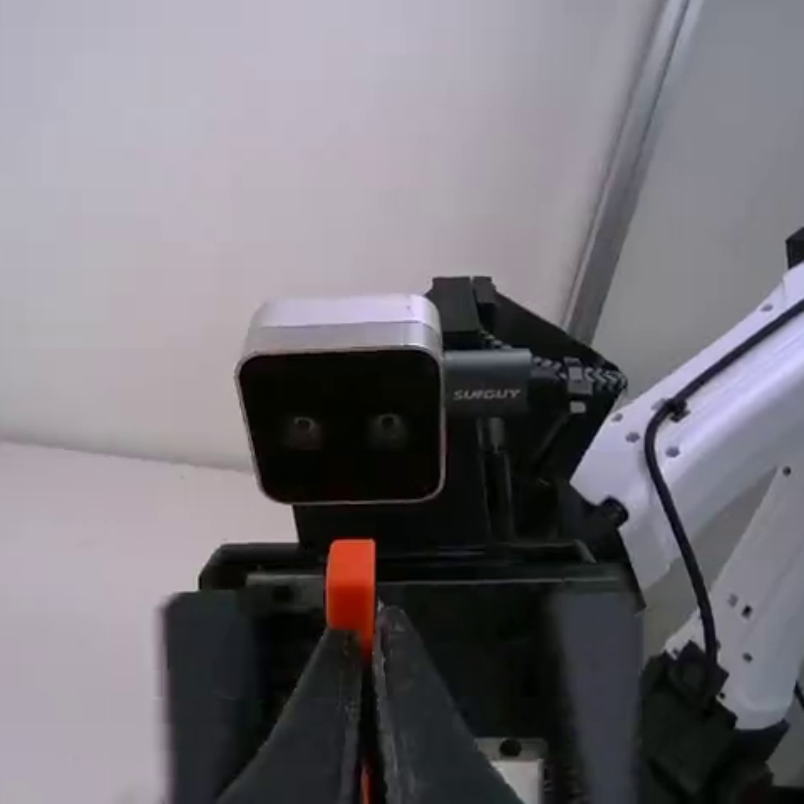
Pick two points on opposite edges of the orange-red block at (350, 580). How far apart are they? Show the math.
True size: about 1.1 cm
Opposite edges: (350, 540), (350, 632)
Size in pixels = 632 - 540 = 92 px
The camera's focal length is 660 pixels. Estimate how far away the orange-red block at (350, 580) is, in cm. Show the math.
Distance = focal length * true size / size in pixels = 660 * 1.1 / 92 = 7.9 cm
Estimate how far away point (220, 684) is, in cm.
13.2
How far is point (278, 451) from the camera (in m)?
0.149
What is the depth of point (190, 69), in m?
0.754
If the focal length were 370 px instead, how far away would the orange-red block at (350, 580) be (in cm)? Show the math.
Distance = focal length * true size / size in pixels = 370 * 1.1 / 92 = 4.4 cm
